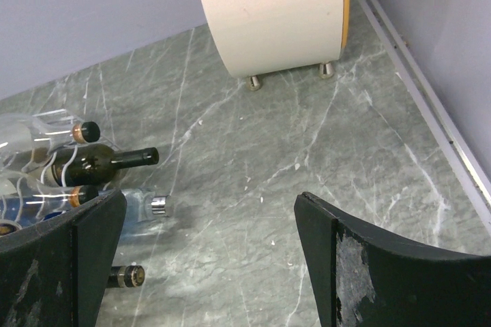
Centering the tool tip on the wine bottle seen at (7, 141) calls for a sideways translation of three hundred one millimetres left.
Moving straight along its axis, the tool tip reaches the level of the wine bottle seen at (7, 141) after two hundred eleven millimetres.
The lateral correction needed for the dark green bottle seen at (93, 167) is to the left.
The dark green bottle seen at (93, 167) lies ahead of the gripper tips, along the gripper axis, by two hundred twenty-nine millimetres.
